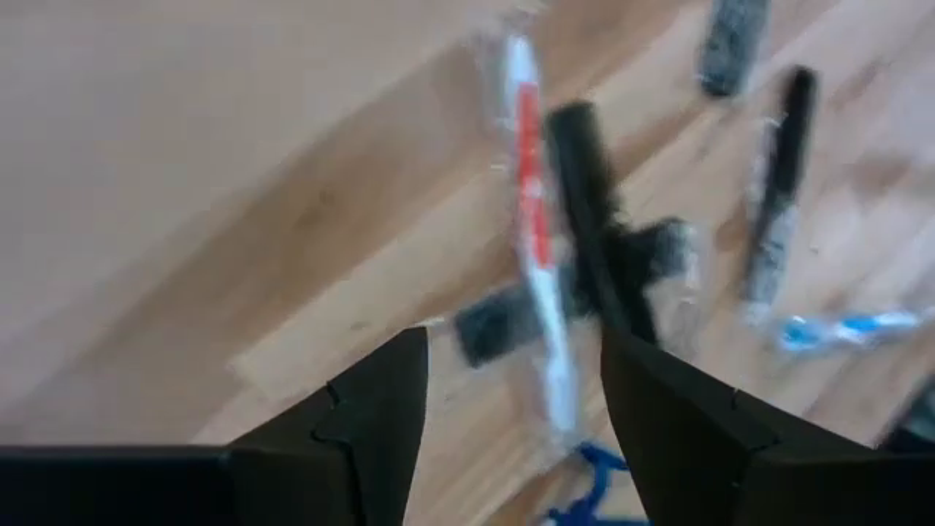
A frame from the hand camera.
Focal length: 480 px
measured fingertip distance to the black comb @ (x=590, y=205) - 0.112 metres.
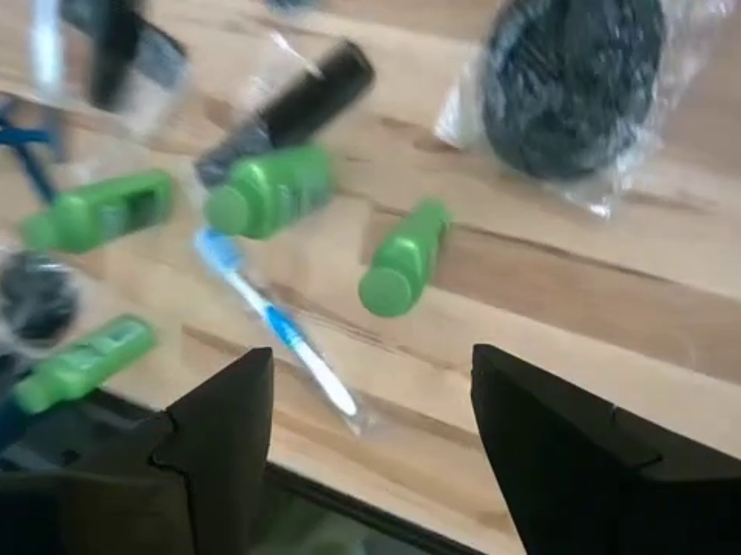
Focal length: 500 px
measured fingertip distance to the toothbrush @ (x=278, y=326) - 0.230 metres.
